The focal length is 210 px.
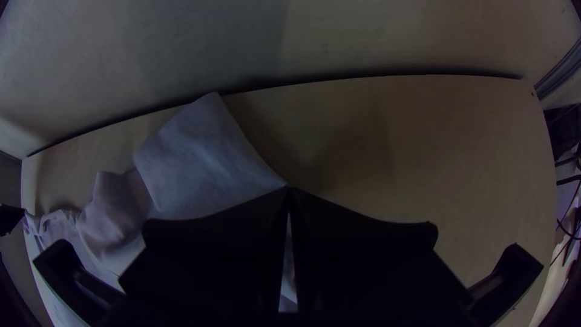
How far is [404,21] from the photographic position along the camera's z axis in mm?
102

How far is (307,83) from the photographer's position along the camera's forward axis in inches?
5.40

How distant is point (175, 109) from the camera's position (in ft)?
0.469

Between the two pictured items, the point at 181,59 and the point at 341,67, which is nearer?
the point at 181,59

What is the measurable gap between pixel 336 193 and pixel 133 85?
177 mm

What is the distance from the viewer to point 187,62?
126 mm

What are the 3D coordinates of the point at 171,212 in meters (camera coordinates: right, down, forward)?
(-0.070, 0.044, 0.103)

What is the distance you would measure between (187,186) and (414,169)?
13.8 centimetres

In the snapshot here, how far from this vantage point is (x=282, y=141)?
127mm

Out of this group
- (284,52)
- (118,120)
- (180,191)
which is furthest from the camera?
(118,120)

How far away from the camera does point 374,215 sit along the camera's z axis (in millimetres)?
109

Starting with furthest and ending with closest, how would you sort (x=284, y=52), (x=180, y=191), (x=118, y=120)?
(x=118, y=120) > (x=284, y=52) > (x=180, y=191)

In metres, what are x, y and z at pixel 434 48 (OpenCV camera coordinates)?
(0.111, -0.069, 0.120)

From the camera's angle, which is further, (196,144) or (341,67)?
(341,67)

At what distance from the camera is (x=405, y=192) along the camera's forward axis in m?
0.110

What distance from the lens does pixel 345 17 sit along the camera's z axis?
10.3 centimetres

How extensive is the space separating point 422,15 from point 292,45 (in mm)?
89

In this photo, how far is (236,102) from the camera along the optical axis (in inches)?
5.45

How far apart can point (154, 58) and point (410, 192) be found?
0.624ft

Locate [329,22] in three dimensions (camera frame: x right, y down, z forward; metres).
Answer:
(0.023, -0.068, 0.107)

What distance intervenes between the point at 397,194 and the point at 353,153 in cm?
3.8

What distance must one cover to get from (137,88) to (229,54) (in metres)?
0.091

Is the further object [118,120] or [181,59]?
[118,120]
